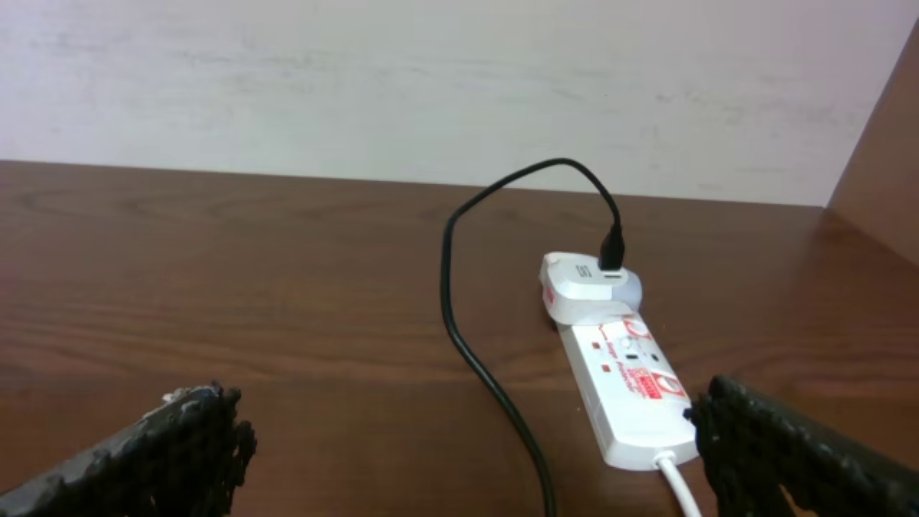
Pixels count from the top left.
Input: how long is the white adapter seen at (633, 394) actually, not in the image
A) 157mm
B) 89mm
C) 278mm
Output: A
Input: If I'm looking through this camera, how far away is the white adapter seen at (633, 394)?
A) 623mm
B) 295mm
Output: B
